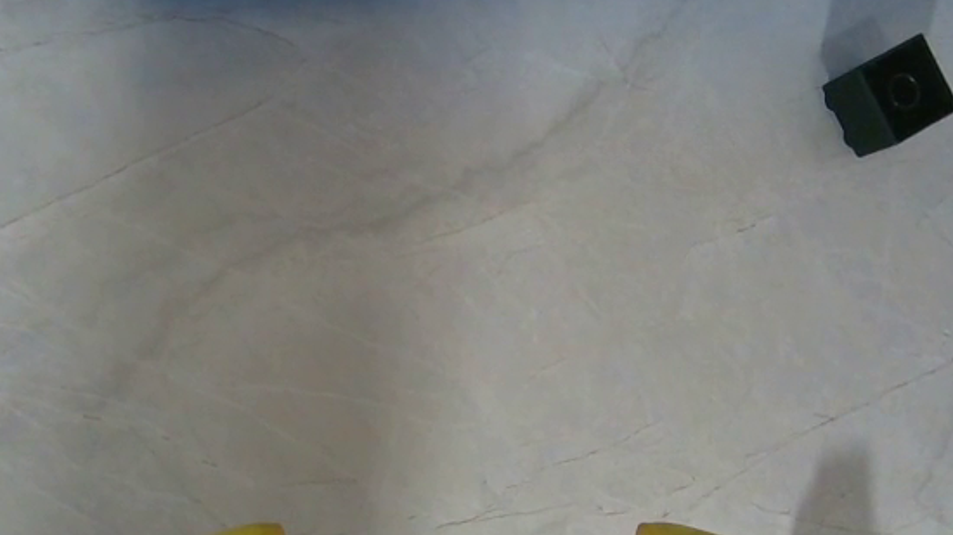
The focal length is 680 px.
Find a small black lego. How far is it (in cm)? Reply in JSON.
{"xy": [898, 94], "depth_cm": 24.5}
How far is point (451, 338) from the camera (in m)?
0.23
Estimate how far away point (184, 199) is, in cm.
22.1
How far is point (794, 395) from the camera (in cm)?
25.6
